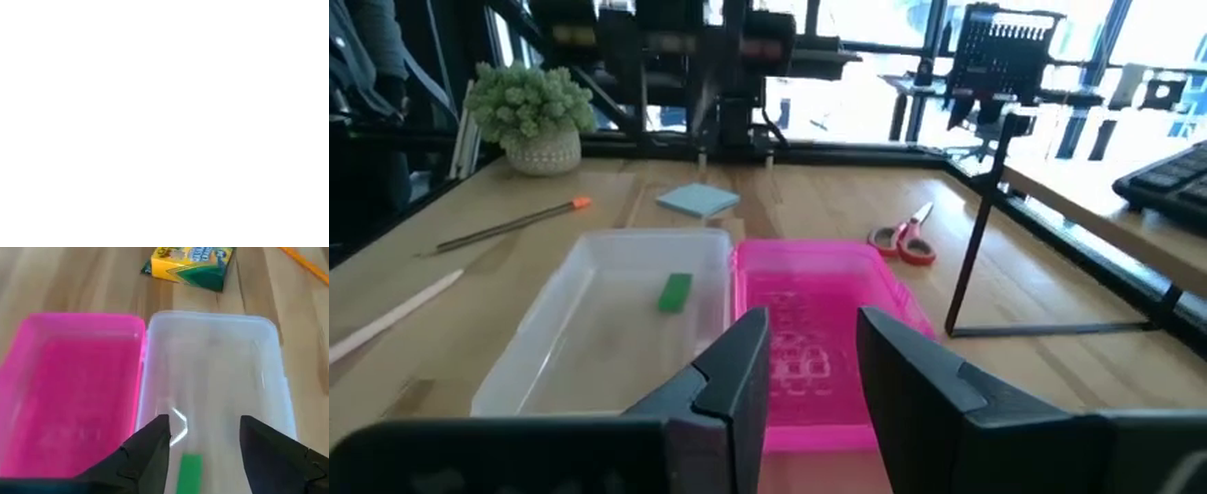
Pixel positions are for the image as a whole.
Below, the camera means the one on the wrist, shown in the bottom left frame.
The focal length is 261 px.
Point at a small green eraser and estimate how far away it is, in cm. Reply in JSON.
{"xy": [188, 480], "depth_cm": 22.1}
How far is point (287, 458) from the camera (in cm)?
6.9
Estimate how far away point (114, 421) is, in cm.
25.2
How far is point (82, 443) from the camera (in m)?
0.242
